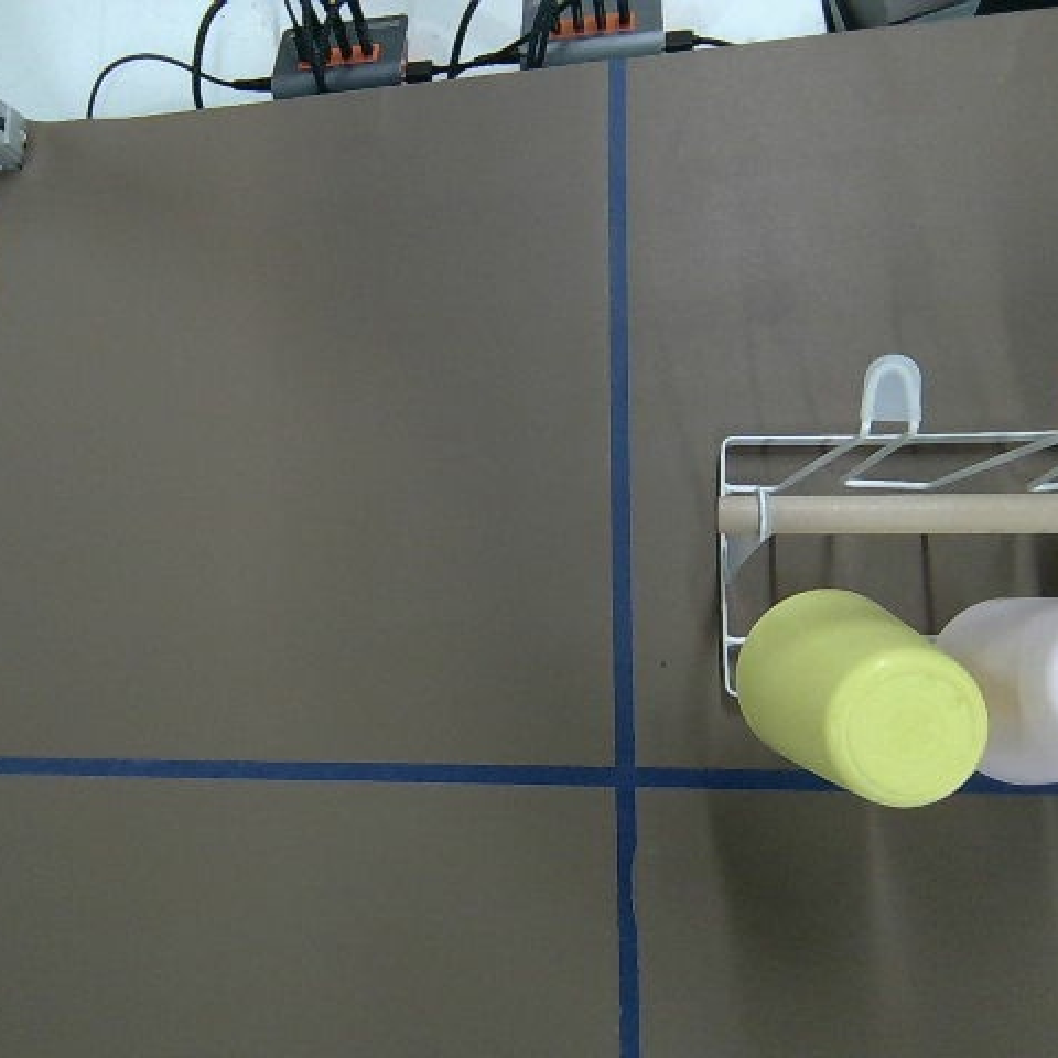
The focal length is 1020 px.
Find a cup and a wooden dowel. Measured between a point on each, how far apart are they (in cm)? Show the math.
Cup: at (847, 693), depth ≈ 35.2 cm
Wooden dowel: at (1023, 512), depth ≈ 33.9 cm
Offset across the image ≈ 8.2 cm
Depth offset = 35.2 - 33.9 = 1.3 cm
Straight-line distance = √(offset across the image² + depth offset²) = √(8.2² + 1.3²) = 8.3 cm
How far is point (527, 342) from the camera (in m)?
0.57
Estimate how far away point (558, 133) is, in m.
0.58
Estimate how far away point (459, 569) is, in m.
0.56
